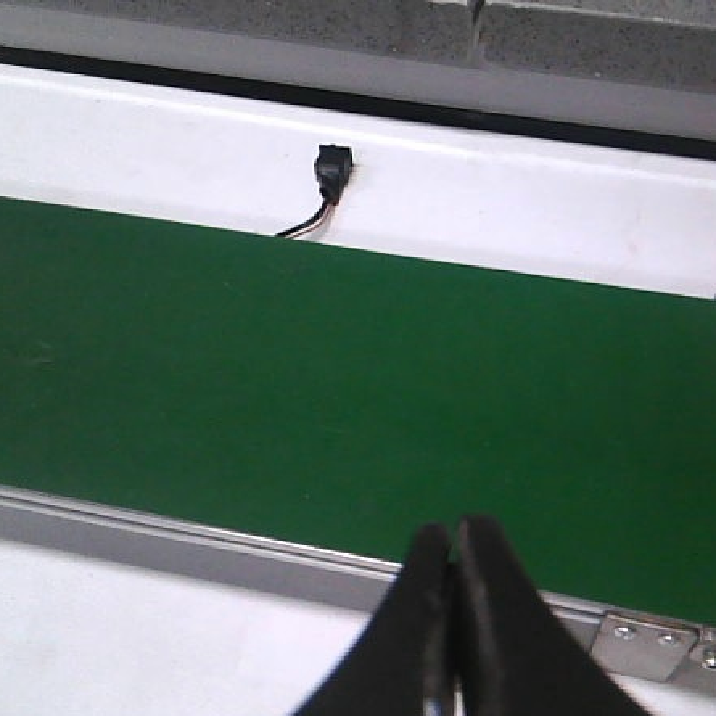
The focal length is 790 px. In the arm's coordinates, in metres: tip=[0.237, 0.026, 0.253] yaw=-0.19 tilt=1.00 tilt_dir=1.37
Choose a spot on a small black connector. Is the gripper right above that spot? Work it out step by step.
Small black connector: pixel (333, 164)
Going straight down, the gripper lands: below the image
Error right in the image ≈ -0.074 m
Error up in the image ≈ 0.353 m
Image right, in the arm's axes = (cos(yaw), sin(yaw)) = (cos(-0.19), sin(-0.19)) = (0.982, -0.189)
Image up, in the arm's axes = (-sin(yaw), cos(yaw)) = (0.189, 0.982)
Move = error right × image right + error up × image up = -0.074 × (0.982, -0.189) + 0.353 × (0.189, 0.982) = (-0.006, 0.361) m
Goal = tip + move = (0.237, 0.026) + (-0.006, 0.361) = (0.231, 0.387) m
Length of the move = √((-0.006)² + 0.361²) = 0.361 m
Lined up (within 0.02 m)? 0.361 ≥ 0.02, so no
